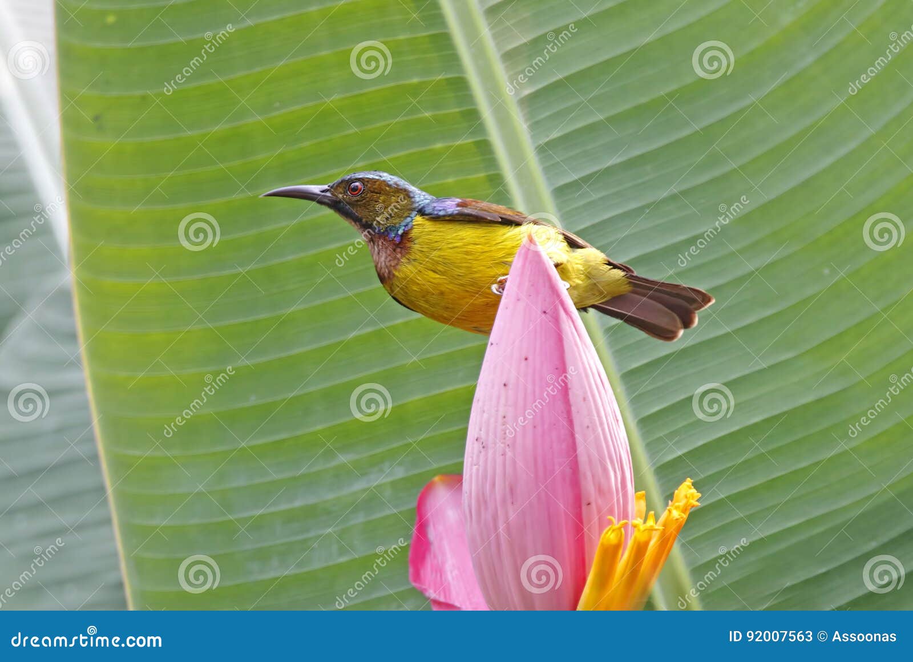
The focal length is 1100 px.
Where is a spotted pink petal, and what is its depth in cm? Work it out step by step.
Pixel: (542, 448)
Edge pixels: (532, 237), (540, 607)
Apparent size = sqrt((540 - 532)**2 + (607 - 237)**2) = 370 px
Actual size ~ 9.0 cm
Distance from the camera = focal length * actual size / apparent size = 1100 * 9.0 / 370 = 26.8 cm
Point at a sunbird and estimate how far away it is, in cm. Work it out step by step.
Pixel: (484, 251)
Edge pixels: (261, 196), (696, 317)
Apparent size = sqrt((696 - 261)**2 + (317 - 196)**2) = 452 px
Actual size ~ 13.8 cm
Distance from the camera = focal length * actual size / apparent size = 1100 * 13.8 / 452 = 33.6 cm
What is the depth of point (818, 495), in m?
0.382
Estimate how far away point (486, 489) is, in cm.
27.0
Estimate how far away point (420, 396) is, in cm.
37.3
